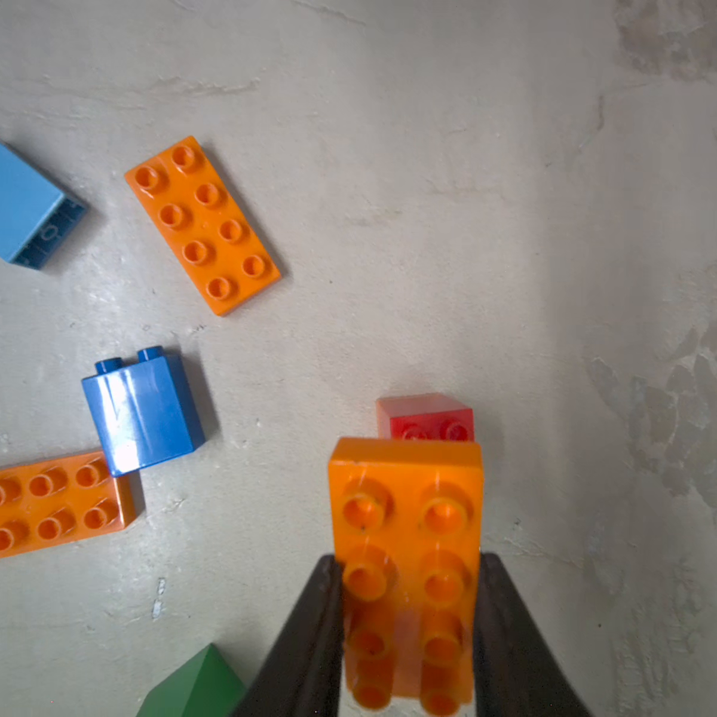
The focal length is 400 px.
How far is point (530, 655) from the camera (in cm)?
6.6
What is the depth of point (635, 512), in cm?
22.6
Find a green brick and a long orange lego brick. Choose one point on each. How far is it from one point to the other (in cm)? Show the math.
Green brick: at (200, 691), depth ~ 16.0 cm
Long orange lego brick: at (176, 183), depth ~ 16.7 cm
Gap across the image ~ 19.1 cm
Depth gap = 16.7 - 16.0 = 0.7 cm
Straight-line distance = sqrt(gap across the image**2 + depth gap**2) = sqrt(19.1**2 + 0.7**2) = 19.1 cm
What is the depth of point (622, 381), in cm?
22.2
